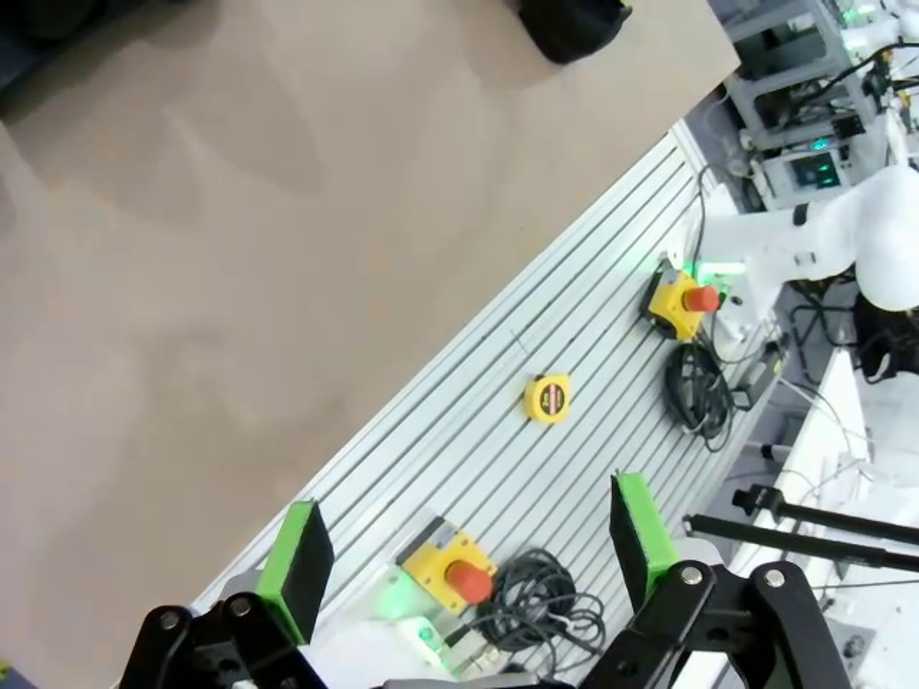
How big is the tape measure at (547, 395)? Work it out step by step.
True span: about 5.6 cm
Edges: (547, 376), (547, 422)
Apparent span = 422 - 376 = 46 px
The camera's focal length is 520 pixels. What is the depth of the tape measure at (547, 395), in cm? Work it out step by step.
Distance = focal length * true span / apparent span = 520 * 5.6 / 46 = 63.3 cm
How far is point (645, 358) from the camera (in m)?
0.751
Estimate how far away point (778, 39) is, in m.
1.923
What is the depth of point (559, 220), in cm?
49.2
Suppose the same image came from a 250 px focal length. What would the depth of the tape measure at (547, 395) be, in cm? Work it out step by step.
Distance = focal length * true span / apparent span = 250 * 5.6 / 46 = 30.4 cm
